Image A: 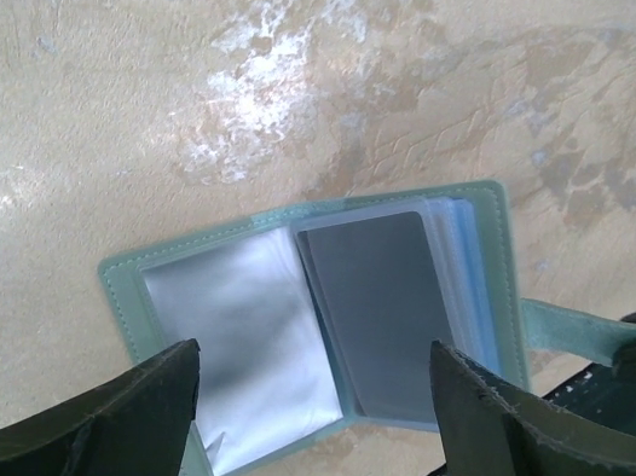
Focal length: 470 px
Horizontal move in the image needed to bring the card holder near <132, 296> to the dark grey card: right.
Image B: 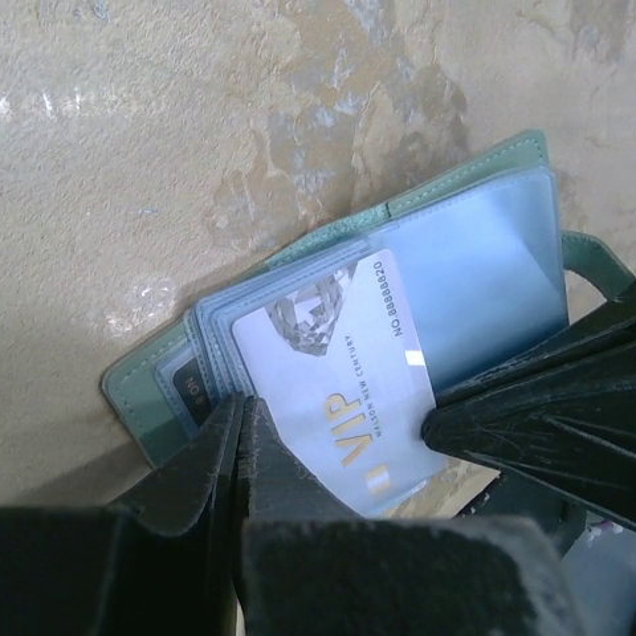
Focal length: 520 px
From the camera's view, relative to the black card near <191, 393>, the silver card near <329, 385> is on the right.
